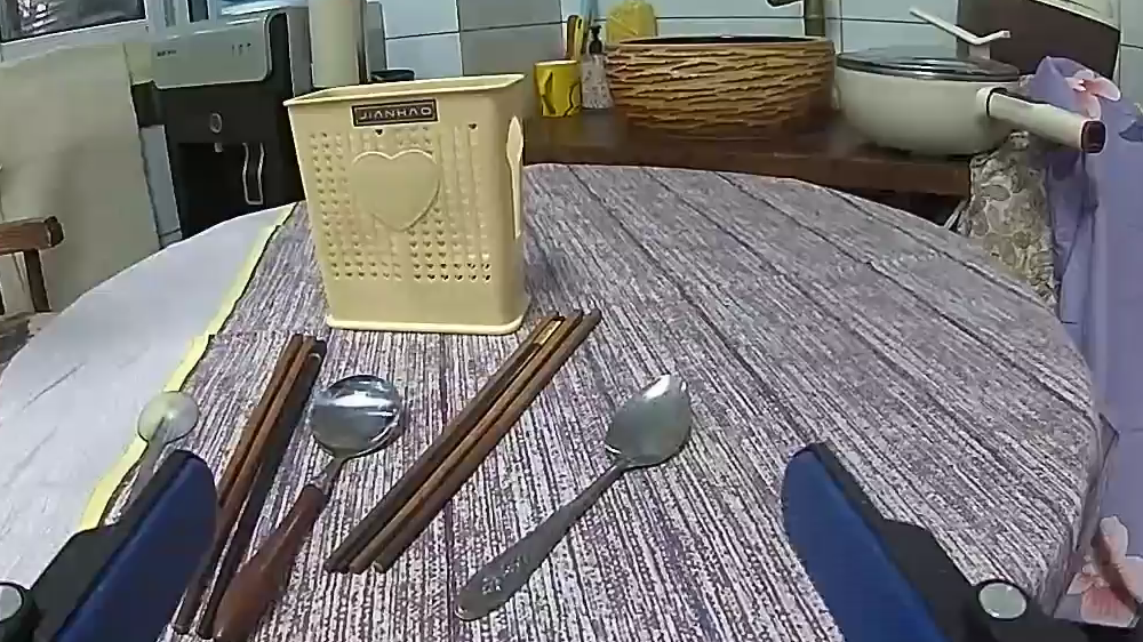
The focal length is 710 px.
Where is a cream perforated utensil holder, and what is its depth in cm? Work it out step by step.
Location: (409, 209)
Edges: (306, 206), (522, 206)
Span in pixels = 522 - 306 = 216 px
True span: about 13.6 cm
Depth = focal length * true span / span in pixels = 710 * 13.6 / 216 = 44.7 cm
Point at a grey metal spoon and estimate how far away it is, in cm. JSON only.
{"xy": [158, 426], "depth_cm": 34.4}
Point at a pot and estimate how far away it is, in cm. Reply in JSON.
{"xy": [932, 95], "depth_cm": 73.7}
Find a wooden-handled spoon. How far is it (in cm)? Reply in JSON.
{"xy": [313, 497], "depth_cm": 28.4}
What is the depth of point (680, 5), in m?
1.301
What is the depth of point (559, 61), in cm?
143.3
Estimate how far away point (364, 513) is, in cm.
27.8
